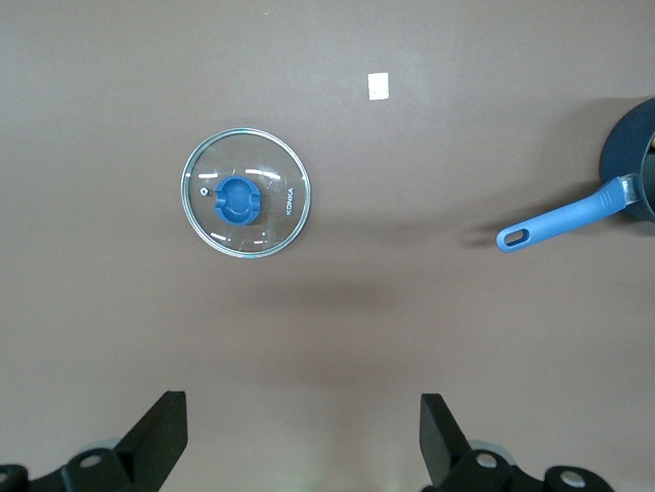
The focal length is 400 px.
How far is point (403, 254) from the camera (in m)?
0.546
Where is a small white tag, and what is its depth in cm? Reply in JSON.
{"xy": [379, 81], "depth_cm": 49.1}
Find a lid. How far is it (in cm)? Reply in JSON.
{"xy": [247, 195], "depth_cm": 47.6}
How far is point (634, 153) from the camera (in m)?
0.446
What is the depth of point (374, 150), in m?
0.511
